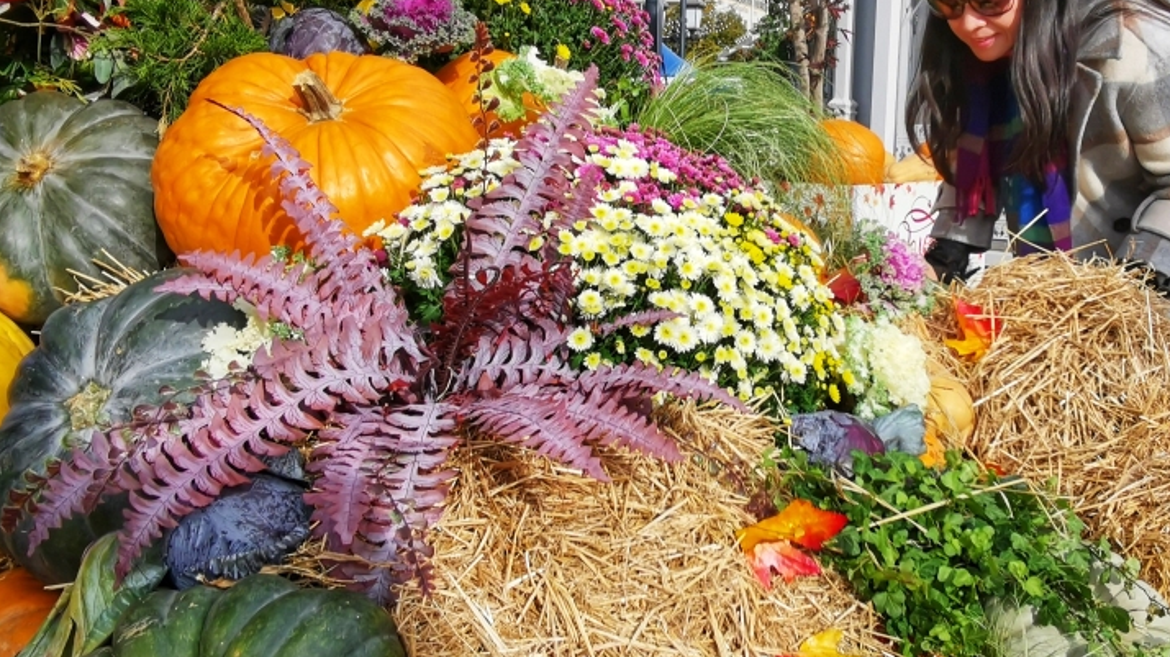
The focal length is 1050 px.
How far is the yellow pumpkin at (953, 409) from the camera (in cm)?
226.2
